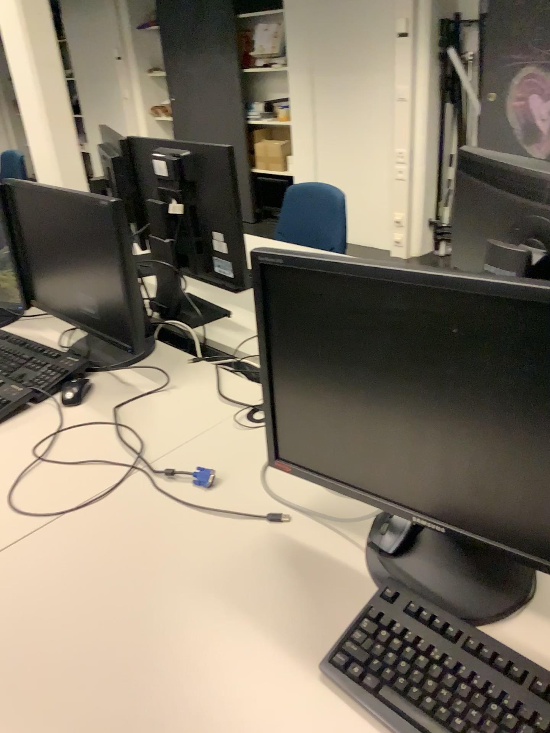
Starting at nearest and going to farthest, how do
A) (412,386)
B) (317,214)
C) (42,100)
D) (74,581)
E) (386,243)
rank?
(412,386)
(74,581)
(317,214)
(42,100)
(386,243)

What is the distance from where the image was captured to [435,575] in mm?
887

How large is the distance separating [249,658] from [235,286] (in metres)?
1.37

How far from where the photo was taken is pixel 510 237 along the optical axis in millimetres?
1254

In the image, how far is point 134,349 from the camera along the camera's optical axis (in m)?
1.58

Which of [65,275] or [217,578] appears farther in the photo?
[65,275]

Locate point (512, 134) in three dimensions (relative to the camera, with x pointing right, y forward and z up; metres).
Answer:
(1.42, 3.61, 1.33)

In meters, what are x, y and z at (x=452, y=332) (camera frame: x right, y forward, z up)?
(0.21, 0.71, 0.03)

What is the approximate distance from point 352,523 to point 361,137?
12.6 ft

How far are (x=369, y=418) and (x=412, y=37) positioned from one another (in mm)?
3700

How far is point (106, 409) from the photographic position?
4.63 ft

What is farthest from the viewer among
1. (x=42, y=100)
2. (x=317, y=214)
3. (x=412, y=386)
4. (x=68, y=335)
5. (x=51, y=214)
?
(x=42, y=100)

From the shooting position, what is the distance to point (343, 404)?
857mm

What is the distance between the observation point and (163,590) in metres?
0.93

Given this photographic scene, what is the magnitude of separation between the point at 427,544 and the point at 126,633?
0.46m

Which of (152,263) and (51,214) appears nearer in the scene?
(51,214)

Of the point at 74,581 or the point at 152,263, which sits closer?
the point at 74,581

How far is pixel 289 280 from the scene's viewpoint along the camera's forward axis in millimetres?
834

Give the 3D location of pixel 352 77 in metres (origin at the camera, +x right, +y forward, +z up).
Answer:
(0.55, 4.25, 1.97)

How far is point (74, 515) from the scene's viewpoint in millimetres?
1094

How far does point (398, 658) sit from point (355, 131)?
13.6ft

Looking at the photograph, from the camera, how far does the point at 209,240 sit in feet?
5.64

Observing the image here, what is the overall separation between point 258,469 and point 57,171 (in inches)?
107
